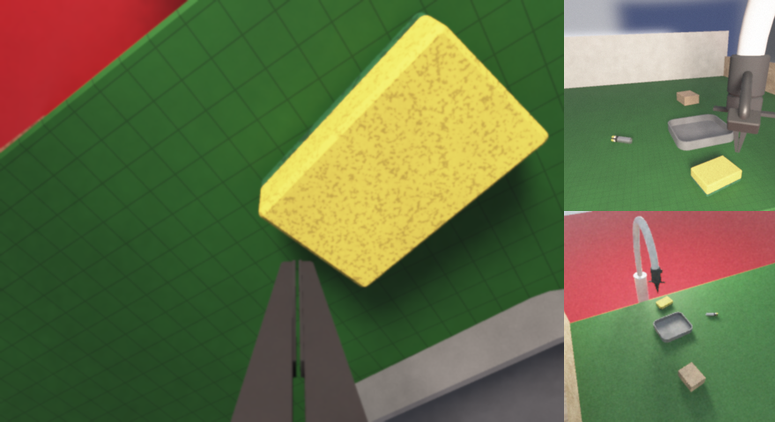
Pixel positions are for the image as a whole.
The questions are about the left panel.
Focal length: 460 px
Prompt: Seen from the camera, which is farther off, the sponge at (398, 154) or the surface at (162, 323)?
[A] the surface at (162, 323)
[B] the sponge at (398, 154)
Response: A

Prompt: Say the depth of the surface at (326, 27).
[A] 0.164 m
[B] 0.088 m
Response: A

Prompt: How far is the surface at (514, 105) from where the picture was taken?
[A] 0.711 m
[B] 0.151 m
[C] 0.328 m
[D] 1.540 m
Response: B

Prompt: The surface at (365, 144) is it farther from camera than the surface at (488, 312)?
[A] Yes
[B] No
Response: B

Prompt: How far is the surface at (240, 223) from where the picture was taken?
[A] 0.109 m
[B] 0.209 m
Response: B

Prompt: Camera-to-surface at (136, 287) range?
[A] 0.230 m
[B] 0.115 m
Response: A

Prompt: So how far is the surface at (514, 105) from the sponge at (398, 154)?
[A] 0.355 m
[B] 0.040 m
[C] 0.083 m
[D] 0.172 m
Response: B

